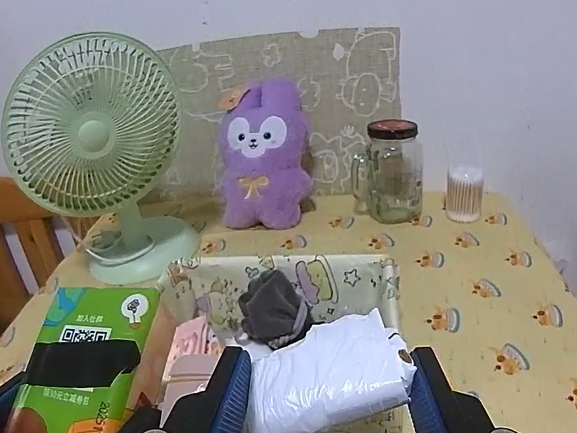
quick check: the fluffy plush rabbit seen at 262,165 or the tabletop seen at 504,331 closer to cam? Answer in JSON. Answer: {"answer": "tabletop"}
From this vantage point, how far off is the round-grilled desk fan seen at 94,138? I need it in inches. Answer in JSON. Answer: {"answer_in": 15.3}
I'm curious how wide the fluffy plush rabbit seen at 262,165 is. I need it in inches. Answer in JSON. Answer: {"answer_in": 5.0}
